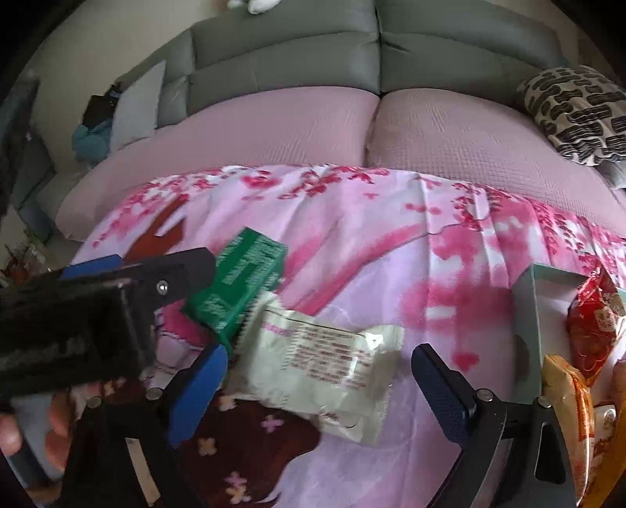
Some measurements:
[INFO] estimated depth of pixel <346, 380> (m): 0.103
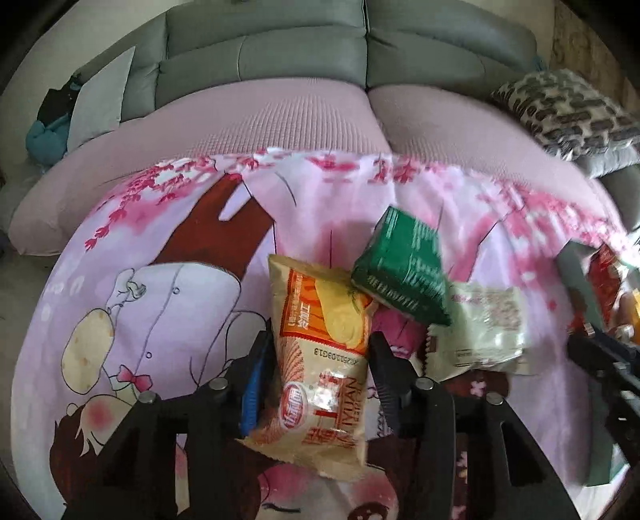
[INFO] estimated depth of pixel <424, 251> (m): 0.123
